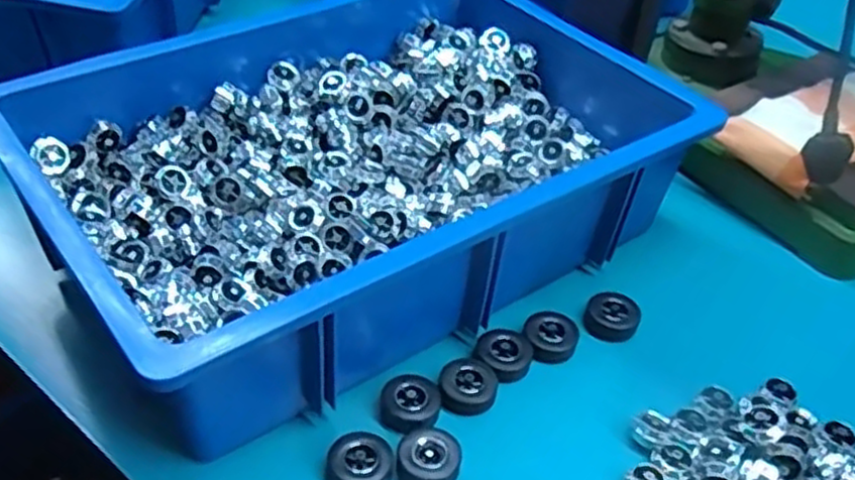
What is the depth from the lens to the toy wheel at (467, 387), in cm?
48.4
